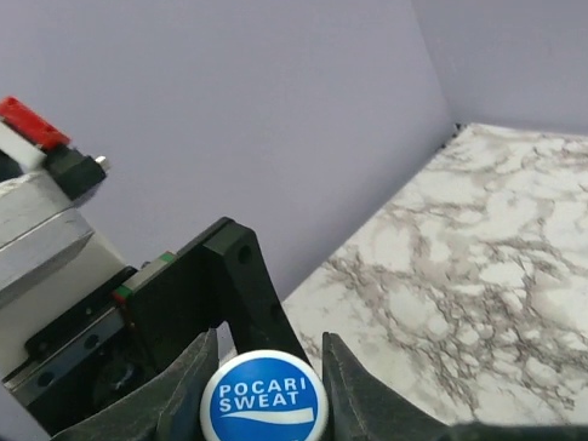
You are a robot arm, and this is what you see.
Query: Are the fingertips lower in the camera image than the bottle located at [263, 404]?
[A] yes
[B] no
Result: [B]
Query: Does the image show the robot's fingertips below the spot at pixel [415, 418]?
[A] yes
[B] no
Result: [B]
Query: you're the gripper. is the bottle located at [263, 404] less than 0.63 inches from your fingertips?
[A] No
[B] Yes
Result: [A]
